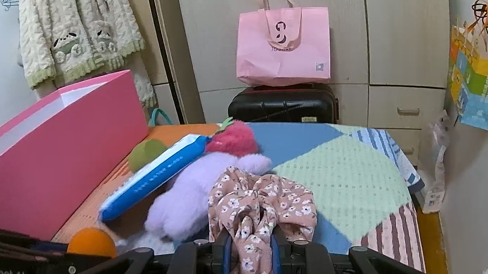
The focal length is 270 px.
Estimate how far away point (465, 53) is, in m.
0.483
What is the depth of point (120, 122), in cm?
34.5
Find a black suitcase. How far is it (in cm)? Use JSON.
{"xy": [304, 102], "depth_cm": 81.1}
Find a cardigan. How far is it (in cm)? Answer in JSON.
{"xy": [77, 23], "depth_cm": 77.7}
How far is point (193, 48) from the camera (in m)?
0.994
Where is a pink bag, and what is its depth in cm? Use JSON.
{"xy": [282, 45], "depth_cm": 80.6}
